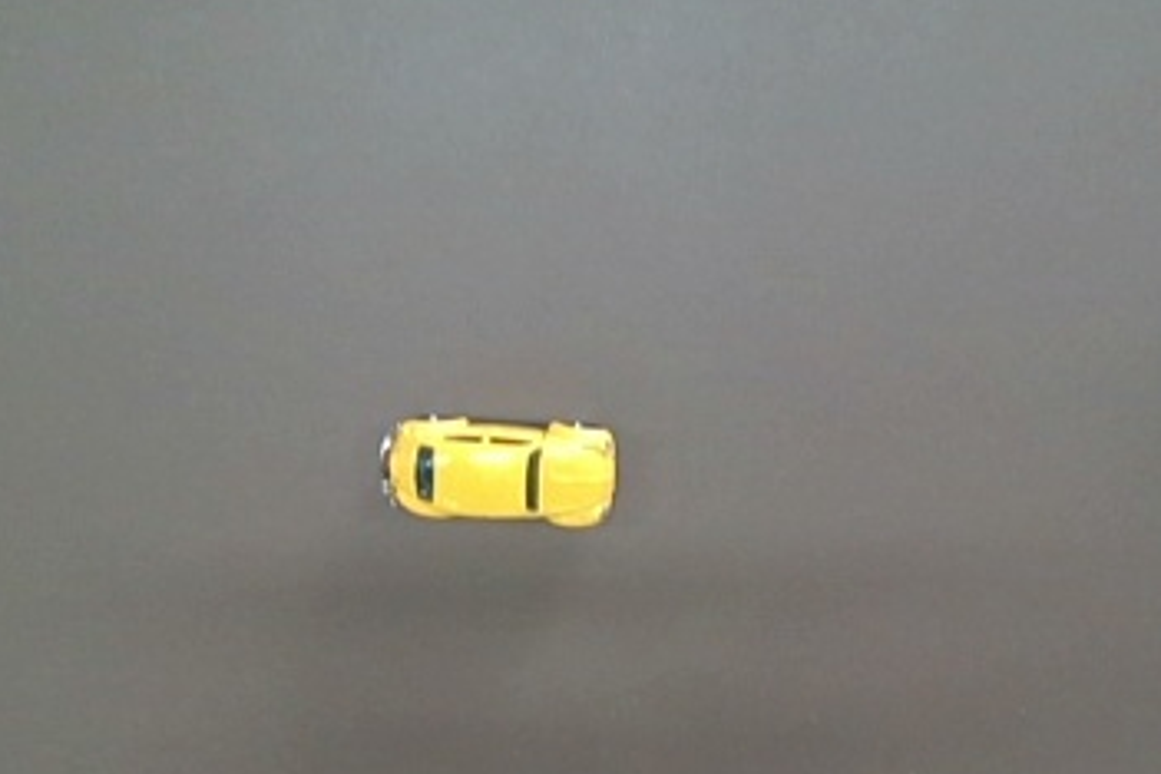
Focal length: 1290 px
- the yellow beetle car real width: 1.8 in
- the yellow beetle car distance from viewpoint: 23.0 in
